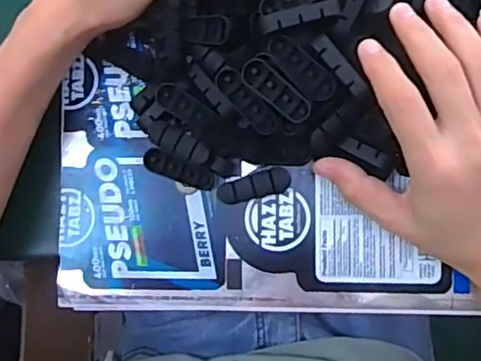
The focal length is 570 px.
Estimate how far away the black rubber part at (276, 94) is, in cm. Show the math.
Endpoints: (245, 63), (307, 118)
Actual span ~ 5.0 cm
Span in the image = sqrt((307 - 245)**2 + (118 - 63)**2) = 83 px
Distance = focal length * actual span / span in the image = 570 * 5.0 / 83 = 34.3 cm
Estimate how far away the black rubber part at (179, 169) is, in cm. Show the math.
Endpoints: (143, 156), (214, 185)
Actual span ~ 5.2 cm
Span in the image = sqrt((214 - 143)**2 + (185 - 156)**2) = 77 px
Distance = focal length * actual span / span in the image = 570 * 5.2 / 77 = 38.5 cm
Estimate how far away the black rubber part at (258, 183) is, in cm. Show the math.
Endpoints: (216, 194), (291, 177)
Actual span ~ 5.1 cm
Span in the image = sqrt((291 - 216)**2 + (194 - 177)**2) = 77 px
Distance = focal length * actual span / span in the image = 570 * 5.1 / 77 = 37.8 cm
